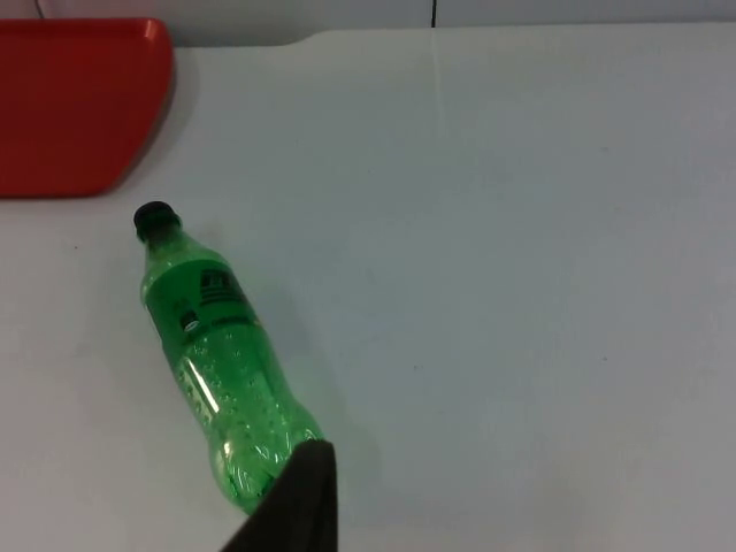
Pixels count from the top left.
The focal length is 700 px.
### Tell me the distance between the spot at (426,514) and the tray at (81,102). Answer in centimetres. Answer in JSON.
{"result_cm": 48.3}

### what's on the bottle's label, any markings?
dark printing on a green band

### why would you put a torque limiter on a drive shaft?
It slips or disengages under overload so the motor and gears don't get damaged.

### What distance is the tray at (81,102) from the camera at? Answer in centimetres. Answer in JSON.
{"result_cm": 64.0}

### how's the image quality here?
a bit soft, but clear enough

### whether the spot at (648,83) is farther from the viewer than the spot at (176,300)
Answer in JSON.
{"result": true}

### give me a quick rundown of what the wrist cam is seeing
A green plastic bottle with a dark cap is lying on a pale, plain work surface. Part of a red tray-like object shows in the top left corner, and a black piece, probably the gripper's finger, pokes in at the bottom. The rest of the surface is mostly empty.

